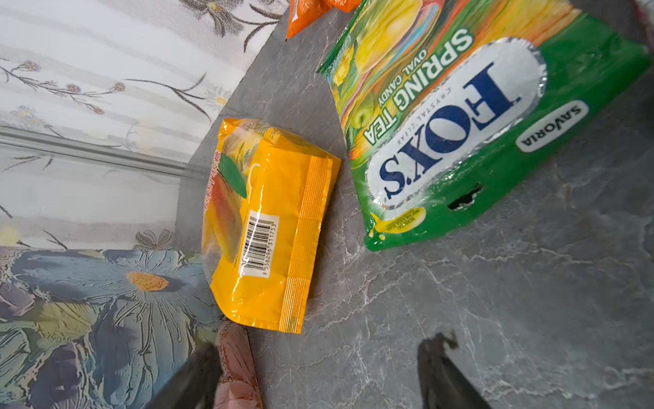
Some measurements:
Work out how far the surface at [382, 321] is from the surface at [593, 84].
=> approx. 14.8 centimetres
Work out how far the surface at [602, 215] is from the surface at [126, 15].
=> approx. 55.7 centimetres
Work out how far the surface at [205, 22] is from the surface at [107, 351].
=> approx. 41.5 centimetres
